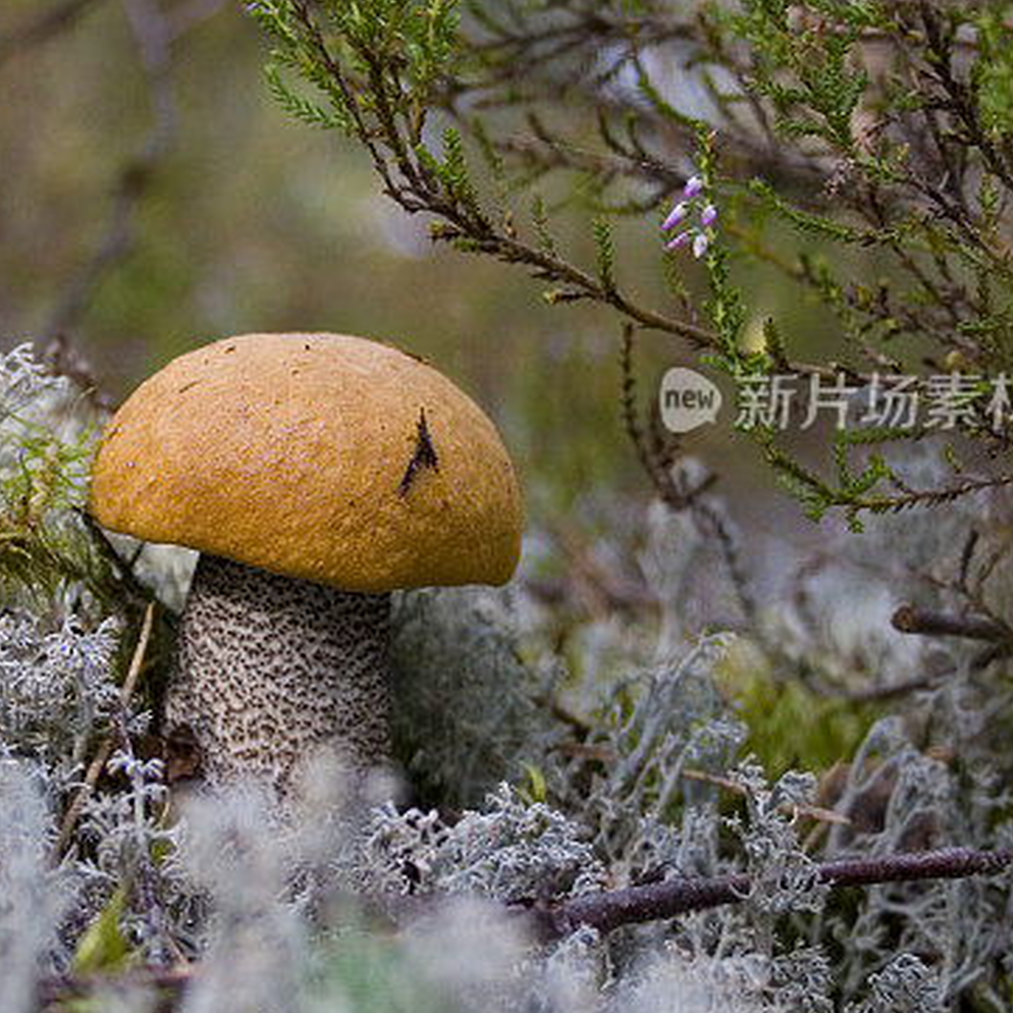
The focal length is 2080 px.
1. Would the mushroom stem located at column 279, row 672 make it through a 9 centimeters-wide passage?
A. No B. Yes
B.
